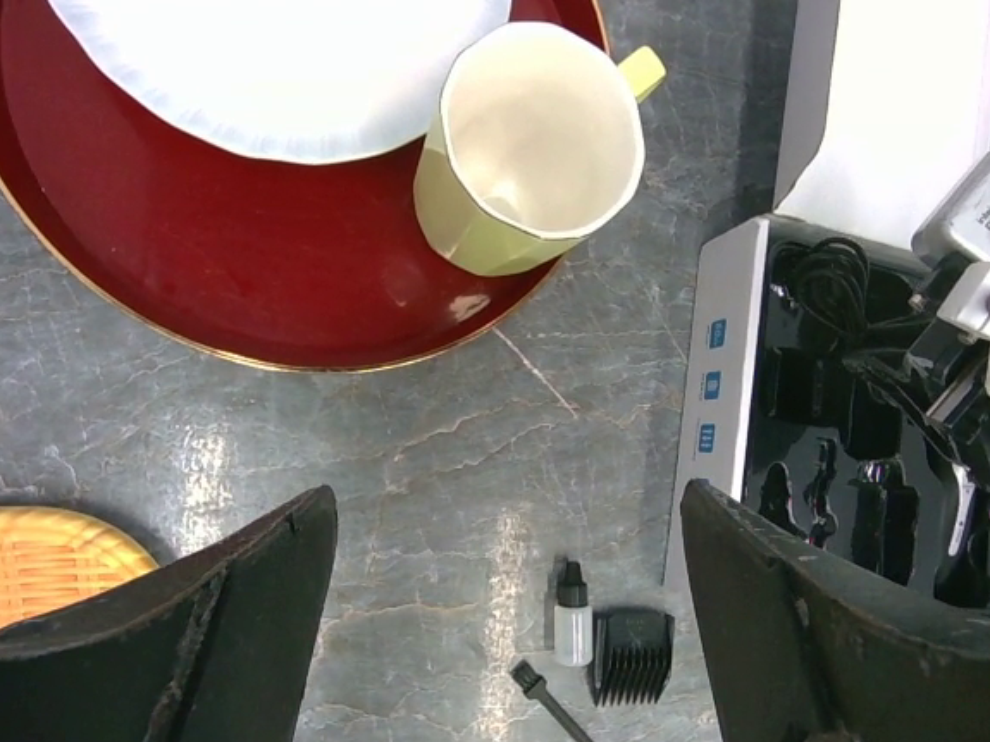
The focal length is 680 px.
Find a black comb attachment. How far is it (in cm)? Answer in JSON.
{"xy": [632, 656], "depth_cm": 37.5}
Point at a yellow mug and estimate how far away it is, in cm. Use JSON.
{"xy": [532, 147], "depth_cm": 30.9}
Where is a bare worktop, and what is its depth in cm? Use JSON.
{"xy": [386, 465], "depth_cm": 35.0}
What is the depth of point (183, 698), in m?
0.079
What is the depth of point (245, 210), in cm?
32.9
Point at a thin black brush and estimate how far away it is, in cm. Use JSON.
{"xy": [558, 711], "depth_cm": 37.2}
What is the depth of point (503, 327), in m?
0.370
